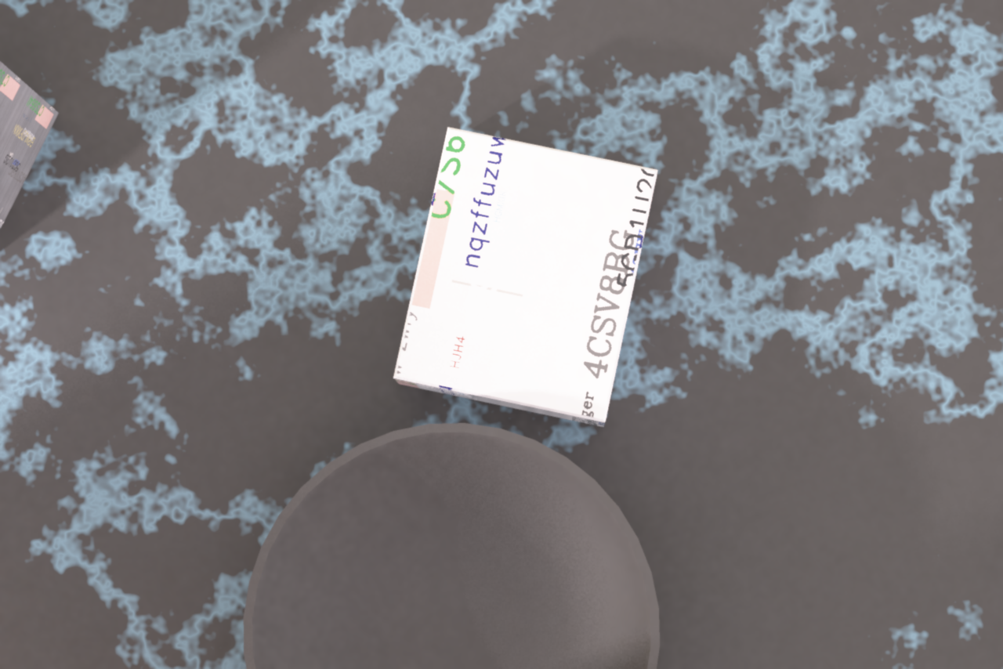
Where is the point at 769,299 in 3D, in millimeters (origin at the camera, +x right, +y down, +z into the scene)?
(94, -12, 825)

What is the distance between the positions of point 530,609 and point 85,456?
0.540ft

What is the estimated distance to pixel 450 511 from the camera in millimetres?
816

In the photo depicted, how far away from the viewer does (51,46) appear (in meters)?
0.84

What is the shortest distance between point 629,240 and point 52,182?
20.7 centimetres

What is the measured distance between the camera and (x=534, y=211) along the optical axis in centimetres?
80.3

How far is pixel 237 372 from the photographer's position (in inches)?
32.61

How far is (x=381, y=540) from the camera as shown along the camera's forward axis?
0.82m

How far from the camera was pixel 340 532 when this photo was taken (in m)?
0.81

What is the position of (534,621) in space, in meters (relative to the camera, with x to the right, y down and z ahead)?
(0.011, 0.099, 0.812)

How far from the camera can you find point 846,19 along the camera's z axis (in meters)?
0.83

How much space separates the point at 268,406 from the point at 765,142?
197 mm

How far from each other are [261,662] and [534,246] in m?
0.17

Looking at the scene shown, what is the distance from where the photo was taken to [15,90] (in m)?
0.78
